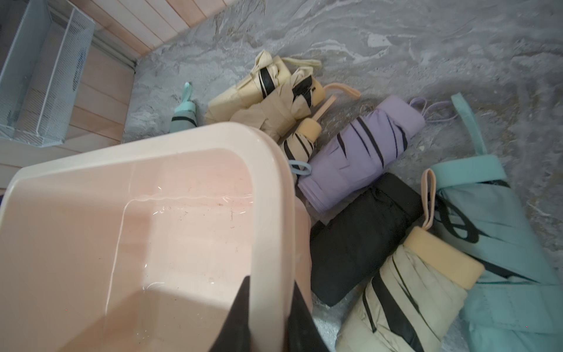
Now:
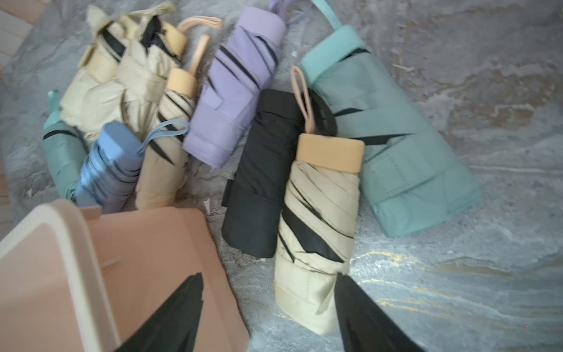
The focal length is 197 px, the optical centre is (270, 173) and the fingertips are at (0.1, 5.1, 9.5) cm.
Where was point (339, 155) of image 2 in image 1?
[456, 266]
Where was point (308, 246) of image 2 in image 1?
[395, 327]
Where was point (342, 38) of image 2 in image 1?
[485, 164]
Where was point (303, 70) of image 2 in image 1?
[436, 175]
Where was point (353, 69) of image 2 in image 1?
[489, 195]
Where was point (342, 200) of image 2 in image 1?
[445, 307]
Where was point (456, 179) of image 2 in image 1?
out of view
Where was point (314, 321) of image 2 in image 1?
out of view
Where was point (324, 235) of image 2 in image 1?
[417, 327]
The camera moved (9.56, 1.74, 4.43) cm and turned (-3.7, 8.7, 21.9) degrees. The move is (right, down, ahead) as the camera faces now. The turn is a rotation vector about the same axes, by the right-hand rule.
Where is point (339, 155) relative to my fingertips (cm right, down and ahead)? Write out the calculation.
In image 1: (456, 266)
Lens distortion: small
With the camera's turn undone = (456, 266) rotated by (3.7, -8.7, -21.9) degrees = (420, 181)
Parallax in x = 420 − 339 = 81 px
Pixels from centre = 420 − 270 = 150 px
Depth = (focal length × move right − pixels from centre × move ahead) ÷ parallax = (197 × 9.56 − 150 × 4.43) ÷ 81 = (1883.32 − 664.5) ÷ 81 = 1218.82 ÷ 81 = 15.0 cm
Right of the camera = (x − centre x) × depth ÷ focal length = (339 − 270) × 15.0 ÷ 197 = 5.3 cm
Down from the camera = (y − centre y) × depth ÷ focal length = (155 − 173) × 15.0 ÷ 197 = -1.4 cm
Offset = (right, down, depth) − fingertips = (5.3, -1.4, 15.0) − (0.1, 5.1, 9.5) = (5.2, -6.5, 5.5) cm
Between the fingers? no
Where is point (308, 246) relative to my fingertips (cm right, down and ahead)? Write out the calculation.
In image 1: (395, 327)
Lens distortion: small
With the camera's turn undone = (395, 327) rotated by (3.7, -8.7, -21.9) degrees = (392, 251)
Parallax in x = 392 − 308 = 84 px
Pixels from centre = 392 − 270 = 122 px
Depth = (focal length × move right − pixels from centre × move ahead) ÷ parallax = (197 × 9.56 − 122 × 4.43) ÷ 84 = (1883.32 − 540.46) ÷ 84 = 1342.86 ÷ 84 = 16.0 cm
Right of the camera ≈ 3.1 cm
Down from the camera ≈ 5.5 cm
Offset = (right, down, depth) − fingertips = (3.1, 5.5, 16.0) − (0.1, 5.1, 9.5) = (3.0, 0.4, 6.5) cm
Between the fingers? no
